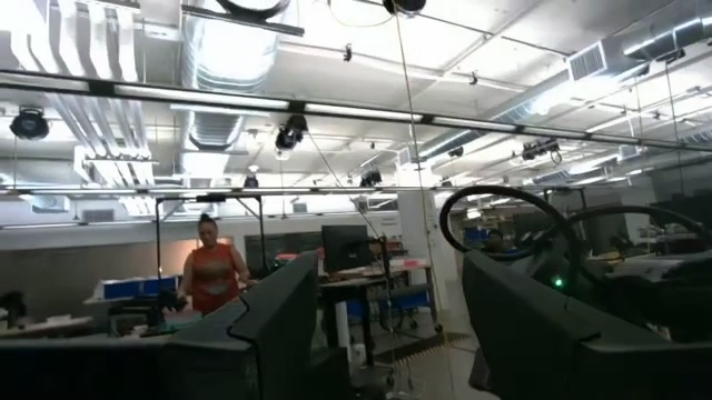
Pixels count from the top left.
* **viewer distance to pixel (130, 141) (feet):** 12.8
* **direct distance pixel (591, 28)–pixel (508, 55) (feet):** 2.3
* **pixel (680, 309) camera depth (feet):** 0.9
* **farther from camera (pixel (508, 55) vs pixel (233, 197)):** pixel (233, 197)
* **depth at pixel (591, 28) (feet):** 10.6
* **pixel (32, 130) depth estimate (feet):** 12.1
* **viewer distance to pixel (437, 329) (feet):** 16.3
